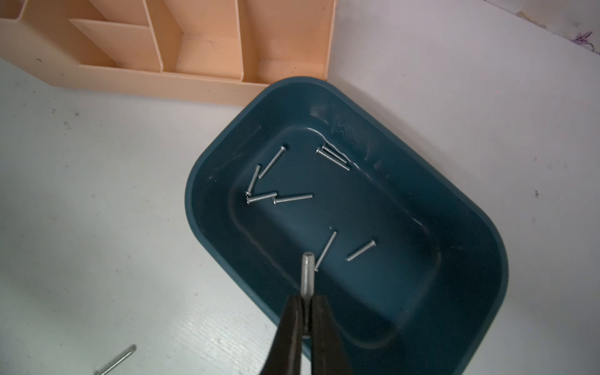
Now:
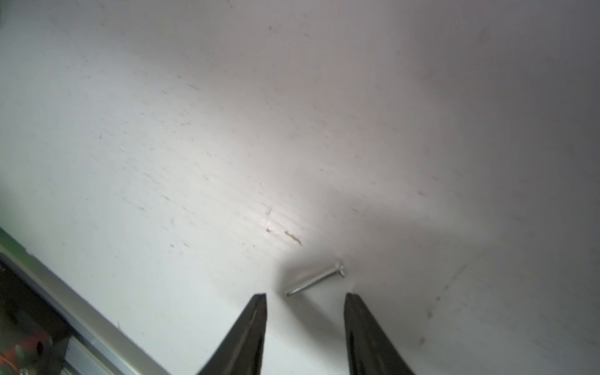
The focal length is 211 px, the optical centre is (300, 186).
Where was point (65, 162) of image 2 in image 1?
out of view
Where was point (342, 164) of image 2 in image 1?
[135, 341]
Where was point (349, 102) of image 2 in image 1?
[143, 311]
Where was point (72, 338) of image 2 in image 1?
out of view
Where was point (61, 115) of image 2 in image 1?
out of view
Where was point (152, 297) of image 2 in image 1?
out of view
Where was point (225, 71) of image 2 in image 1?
[87, 287]
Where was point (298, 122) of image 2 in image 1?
[118, 318]
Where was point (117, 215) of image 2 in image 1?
out of view
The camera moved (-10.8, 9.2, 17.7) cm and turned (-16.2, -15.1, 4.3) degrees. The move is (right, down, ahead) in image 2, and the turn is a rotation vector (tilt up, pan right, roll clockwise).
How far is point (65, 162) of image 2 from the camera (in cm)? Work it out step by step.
Same point in image 1: out of view, so can't triangulate
Depth by eye ≈ 13.7 cm
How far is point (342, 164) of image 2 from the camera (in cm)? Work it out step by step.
Same point in image 1: (135, 341)
Lens distortion: small, but non-square pixels can throw off triangulation
Depth by eye ≈ 9.4 cm
